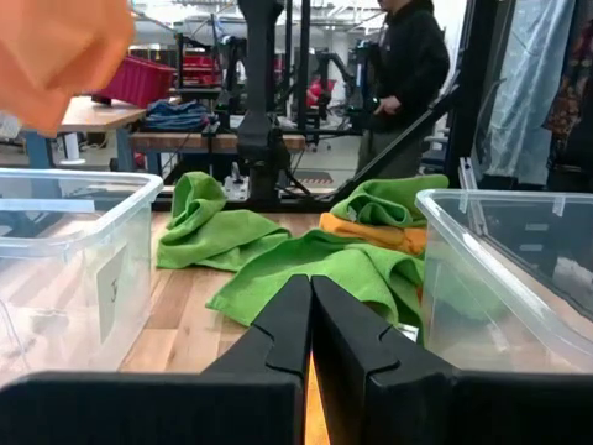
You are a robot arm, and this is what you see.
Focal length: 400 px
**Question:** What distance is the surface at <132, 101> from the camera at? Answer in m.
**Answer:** The surface at <132, 101> sits about 1.821 m away.

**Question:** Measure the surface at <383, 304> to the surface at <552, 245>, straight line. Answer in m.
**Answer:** 0.190 m

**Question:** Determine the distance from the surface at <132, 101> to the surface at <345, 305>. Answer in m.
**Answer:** About 1.986 m, straight-line.

